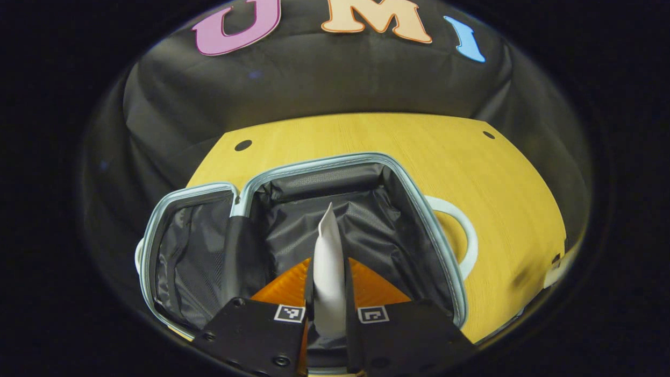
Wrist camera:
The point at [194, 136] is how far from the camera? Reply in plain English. The z-distance from the camera to the point at [194, 136] is 47.4 centimeters.
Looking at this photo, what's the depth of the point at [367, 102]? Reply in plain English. Along the camera's viewing axis, the point at [367, 102] is 47.9 centimeters out.
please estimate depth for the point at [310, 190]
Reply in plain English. Seen from the camera, the point at [310, 190] lies at a depth of 25.1 centimeters.
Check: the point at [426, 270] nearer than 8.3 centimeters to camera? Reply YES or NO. NO.
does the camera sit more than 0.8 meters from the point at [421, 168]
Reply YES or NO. NO.
